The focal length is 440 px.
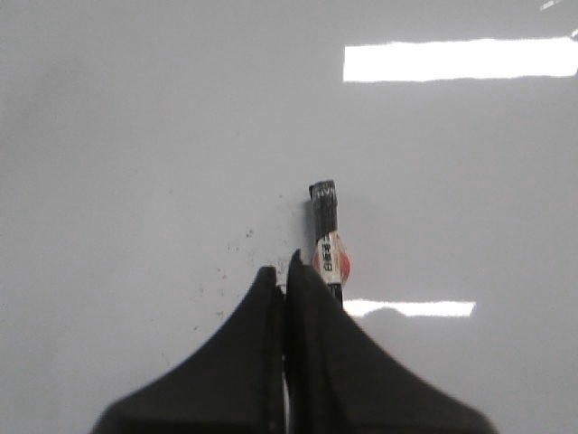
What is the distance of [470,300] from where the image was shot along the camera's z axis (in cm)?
34.6

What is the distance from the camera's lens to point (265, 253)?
36.1 cm

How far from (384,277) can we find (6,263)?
304 mm

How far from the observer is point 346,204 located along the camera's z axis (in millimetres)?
371

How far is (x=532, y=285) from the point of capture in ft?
1.147

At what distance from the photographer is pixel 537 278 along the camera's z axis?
1.152 ft

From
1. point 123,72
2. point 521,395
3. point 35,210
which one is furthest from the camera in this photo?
point 123,72

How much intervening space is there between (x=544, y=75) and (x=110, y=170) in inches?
15.47

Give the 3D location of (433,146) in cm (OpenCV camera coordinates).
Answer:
(12.4, -4.4, 38.5)

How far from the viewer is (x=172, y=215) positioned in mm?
371

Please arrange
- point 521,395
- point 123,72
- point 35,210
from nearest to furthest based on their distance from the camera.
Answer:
point 521,395 → point 35,210 → point 123,72

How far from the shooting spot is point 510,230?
36.2cm

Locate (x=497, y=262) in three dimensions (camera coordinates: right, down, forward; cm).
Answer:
(16.5, 5.2, 35.5)

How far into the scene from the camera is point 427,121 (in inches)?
15.43

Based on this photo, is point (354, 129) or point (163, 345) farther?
point (354, 129)

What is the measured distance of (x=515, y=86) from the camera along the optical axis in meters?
0.399

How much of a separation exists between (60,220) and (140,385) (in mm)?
151

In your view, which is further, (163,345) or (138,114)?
(138,114)

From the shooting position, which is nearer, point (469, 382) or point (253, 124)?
point (469, 382)

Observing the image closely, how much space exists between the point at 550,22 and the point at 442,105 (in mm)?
133

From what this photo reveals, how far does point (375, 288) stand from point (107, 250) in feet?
0.715

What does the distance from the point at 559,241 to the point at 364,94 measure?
0.660 feet

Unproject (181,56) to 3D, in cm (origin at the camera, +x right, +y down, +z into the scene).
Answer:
(-10.1, -13.2, 41.9)
